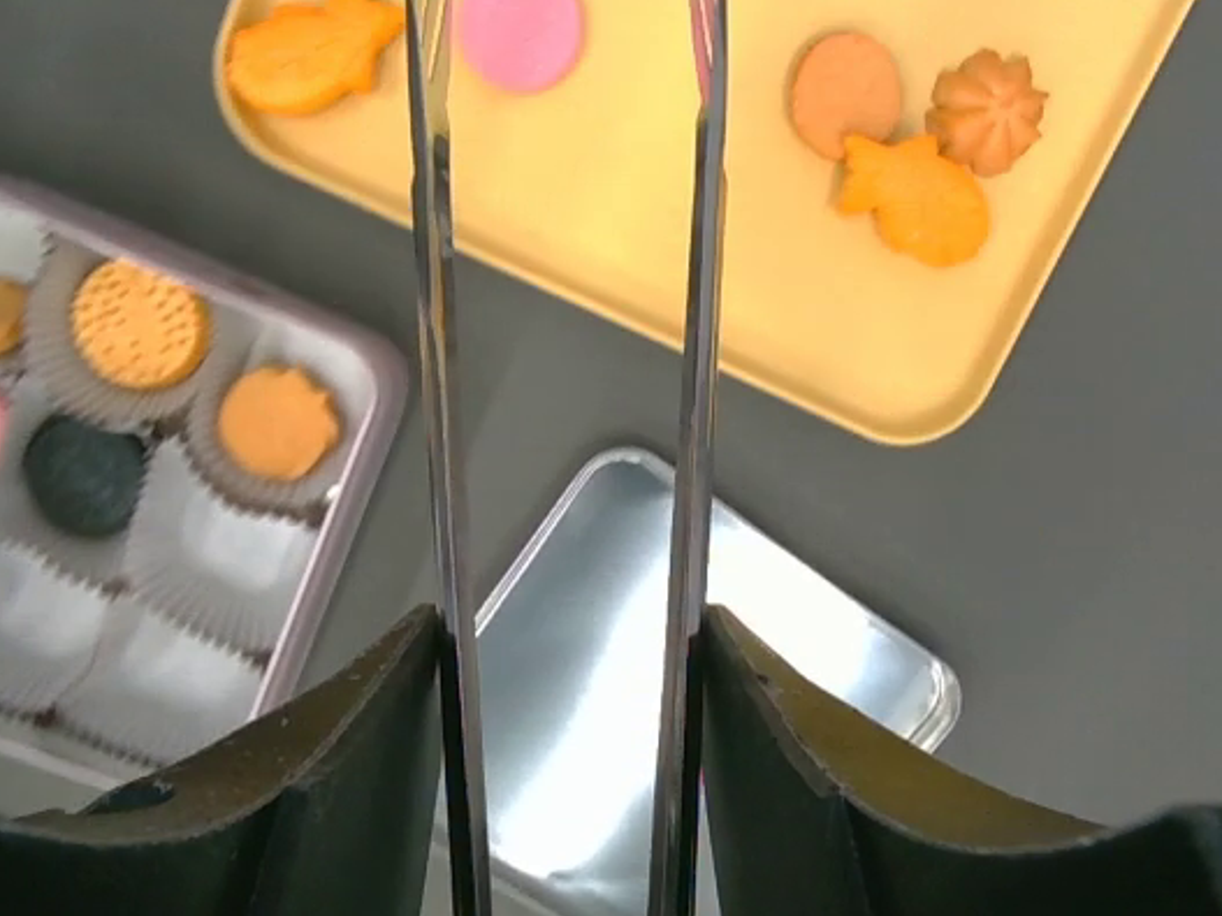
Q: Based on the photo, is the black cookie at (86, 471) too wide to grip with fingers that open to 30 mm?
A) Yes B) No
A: A
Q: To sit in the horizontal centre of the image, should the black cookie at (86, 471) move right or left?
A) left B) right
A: B
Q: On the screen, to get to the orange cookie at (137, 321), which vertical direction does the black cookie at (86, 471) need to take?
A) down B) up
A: B
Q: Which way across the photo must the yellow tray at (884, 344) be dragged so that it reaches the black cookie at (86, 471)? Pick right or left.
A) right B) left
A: B
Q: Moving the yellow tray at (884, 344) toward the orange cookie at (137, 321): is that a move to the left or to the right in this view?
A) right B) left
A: B
